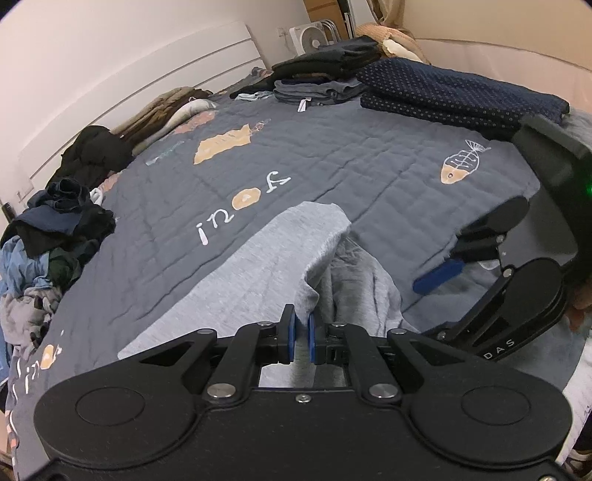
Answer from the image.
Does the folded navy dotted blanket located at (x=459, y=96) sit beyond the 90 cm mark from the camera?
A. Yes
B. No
B
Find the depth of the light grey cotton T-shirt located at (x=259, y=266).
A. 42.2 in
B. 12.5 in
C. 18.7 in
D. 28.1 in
B
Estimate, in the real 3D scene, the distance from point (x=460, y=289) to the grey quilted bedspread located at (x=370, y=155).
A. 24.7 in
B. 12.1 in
B
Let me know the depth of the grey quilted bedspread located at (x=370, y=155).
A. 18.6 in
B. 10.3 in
A
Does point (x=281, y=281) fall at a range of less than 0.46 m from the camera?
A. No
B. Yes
B
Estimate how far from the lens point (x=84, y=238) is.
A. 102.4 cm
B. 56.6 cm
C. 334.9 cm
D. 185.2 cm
B
